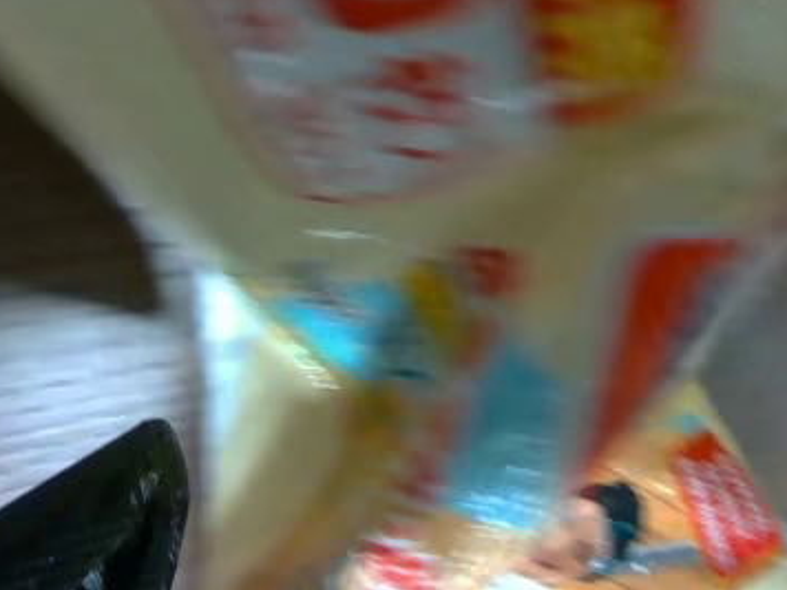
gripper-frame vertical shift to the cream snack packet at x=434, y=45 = Up 6 centimetres
